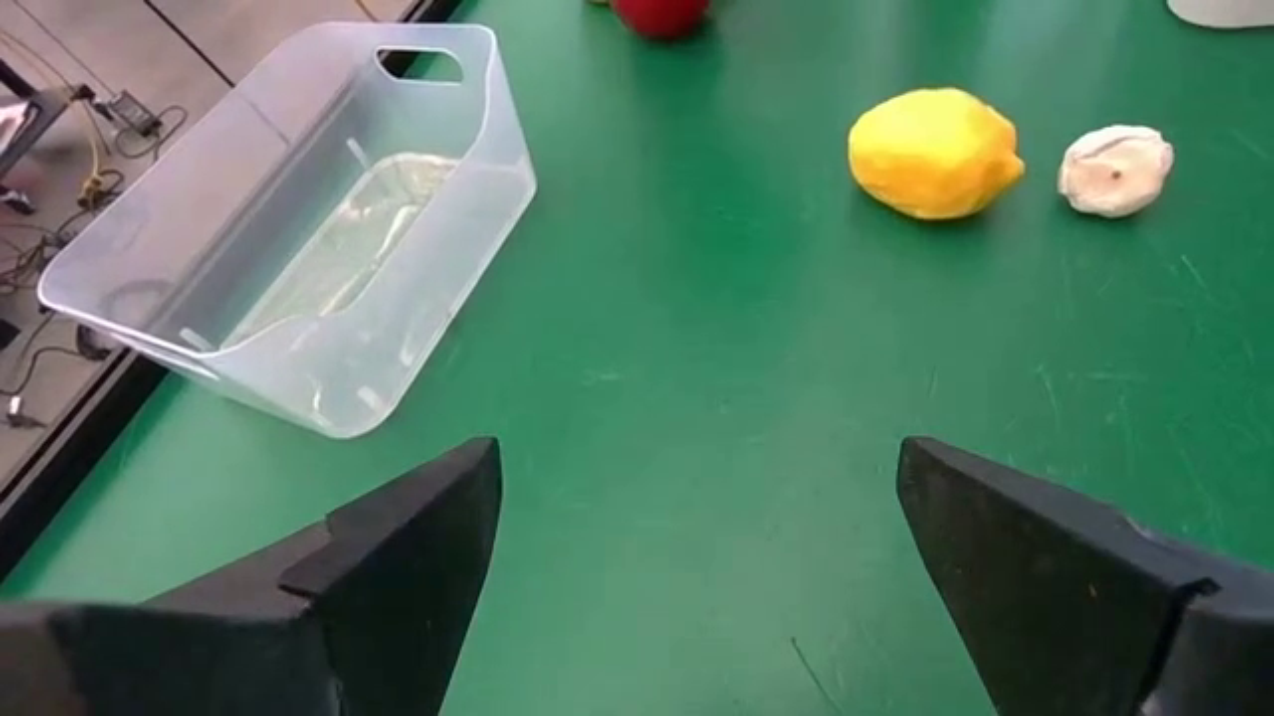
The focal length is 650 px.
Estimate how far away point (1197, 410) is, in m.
0.217
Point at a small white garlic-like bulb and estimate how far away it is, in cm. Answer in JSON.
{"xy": [1117, 162], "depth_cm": 25.0}
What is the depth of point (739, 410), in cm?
25.6
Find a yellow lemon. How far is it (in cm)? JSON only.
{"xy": [936, 162], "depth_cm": 25.5}
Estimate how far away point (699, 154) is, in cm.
34.6
